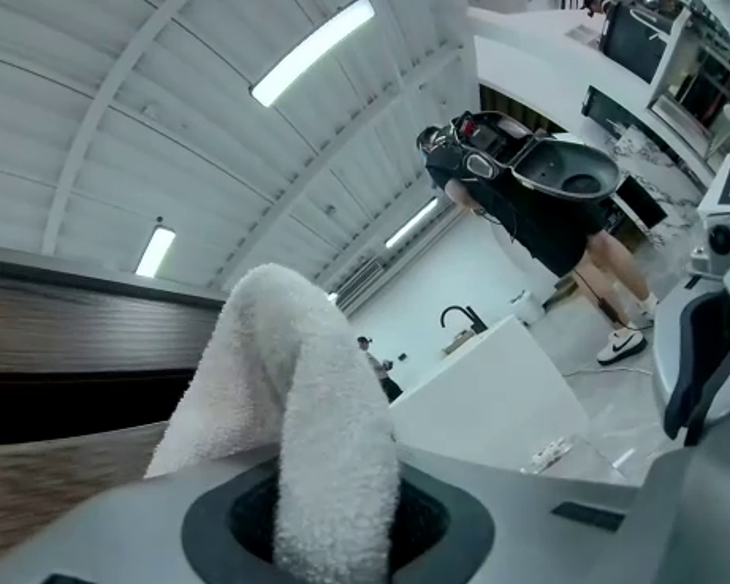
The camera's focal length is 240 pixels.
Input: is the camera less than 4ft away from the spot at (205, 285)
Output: No
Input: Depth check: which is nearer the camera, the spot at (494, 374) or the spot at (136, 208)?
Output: spot at (494, 374)
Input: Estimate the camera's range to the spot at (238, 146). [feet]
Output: 6.2
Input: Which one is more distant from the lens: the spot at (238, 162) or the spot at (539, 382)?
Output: spot at (238, 162)
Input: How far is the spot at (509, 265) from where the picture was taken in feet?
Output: 15.3
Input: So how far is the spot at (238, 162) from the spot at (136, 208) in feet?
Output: 3.4
